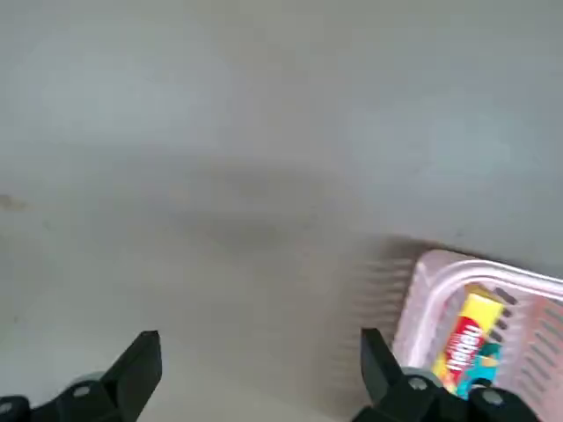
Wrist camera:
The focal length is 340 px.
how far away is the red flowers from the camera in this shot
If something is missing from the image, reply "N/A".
N/A
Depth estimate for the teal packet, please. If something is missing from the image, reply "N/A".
42.5 centimetres
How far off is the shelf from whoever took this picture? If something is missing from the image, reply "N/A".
N/A
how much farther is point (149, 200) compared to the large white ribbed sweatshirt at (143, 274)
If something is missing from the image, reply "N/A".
N/A
